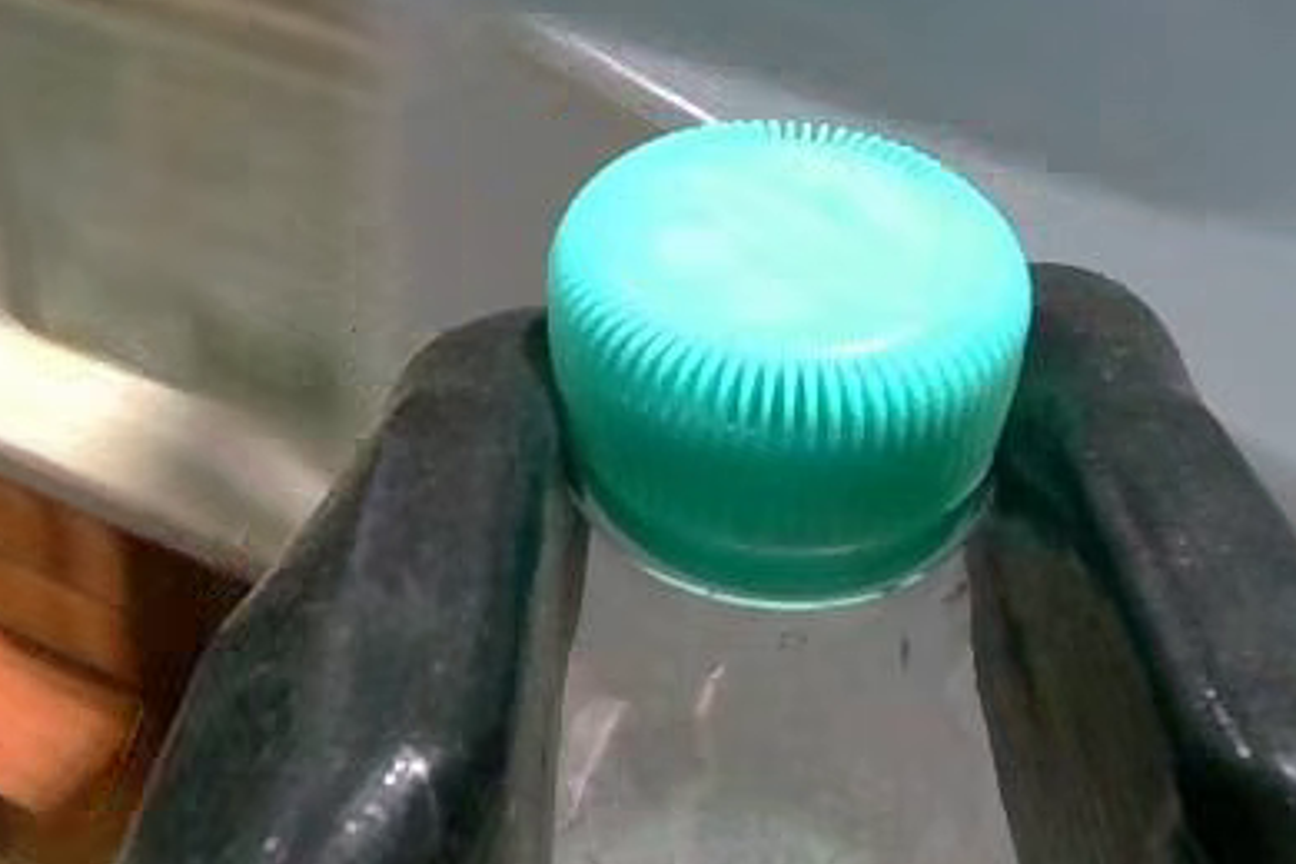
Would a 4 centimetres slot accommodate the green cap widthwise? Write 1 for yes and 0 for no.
1
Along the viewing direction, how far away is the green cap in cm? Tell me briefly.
Roughly 7.6 centimetres.
